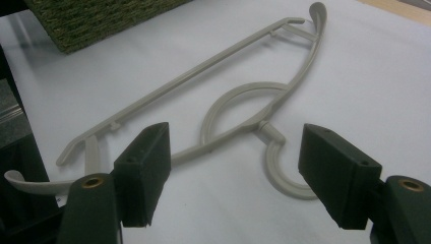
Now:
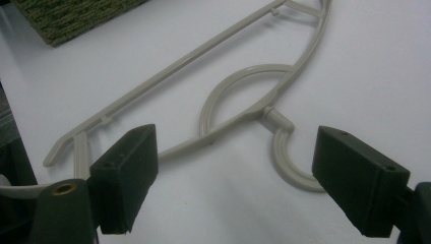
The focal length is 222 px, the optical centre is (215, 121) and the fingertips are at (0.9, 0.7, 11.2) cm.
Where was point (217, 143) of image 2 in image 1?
[216, 151]
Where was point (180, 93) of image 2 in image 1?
[184, 104]
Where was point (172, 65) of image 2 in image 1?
[178, 78]
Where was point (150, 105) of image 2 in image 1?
[156, 113]
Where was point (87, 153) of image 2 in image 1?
[97, 155]
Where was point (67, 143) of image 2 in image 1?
[78, 145]
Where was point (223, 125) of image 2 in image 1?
[222, 135]
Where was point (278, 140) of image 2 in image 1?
[270, 151]
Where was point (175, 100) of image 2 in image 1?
[179, 110]
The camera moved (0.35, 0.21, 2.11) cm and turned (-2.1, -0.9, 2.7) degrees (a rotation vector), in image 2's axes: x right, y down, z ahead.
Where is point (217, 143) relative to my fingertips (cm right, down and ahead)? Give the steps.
Match in image 1: (216, 151)
Lens distortion: small
Corrected for the turn = (216, 151) rotated by (2.1, 0.9, -2.7) degrees = (221, 143)
Shift in x = 221 - 217 = 4 px, too small to triangulate
Estimated depth ~ 19.3 cm
Right of the camera = (x - centre x) * depth / focal length = (217 - 215) * 19.3 / 222 = 0.2 cm
Down from the camera = (y - centre y) * depth / focal length = (143 - 121) * 19.3 / 222 = 1.9 cm
Offset = (right, down, depth) - fingertips = (0.2, 1.9, 19.3) - (0.9, 0.7, 11.2) = (-0.7, 1.2, 8.1) cm
Between the fingers? no
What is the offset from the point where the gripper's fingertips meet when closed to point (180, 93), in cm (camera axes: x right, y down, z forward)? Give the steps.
Match in image 1: (184, 104)
Lens distortion: small
Corrected for the turn = (184, 104) rotated by (2.1, 0.9, -2.7) degrees = (186, 97)
Shift in x = 186 - 180 = 6 px, too small to triangulate
Estimated depth ~ 23.1 cm
Right of the camera = (x - centre x) * depth / focal length = (180 - 215) * 23.1 / 222 = -3.6 cm
Down from the camera = (y - centre y) * depth / focal length = (93 - 121) * 23.1 / 222 = -2.9 cm
Offset = (right, down, depth) - fingertips = (-3.6, -2.9, 23.1) - (0.9, 0.7, 11.2) = (-4.5, -3.6, 11.9) cm
Between the fingers? no
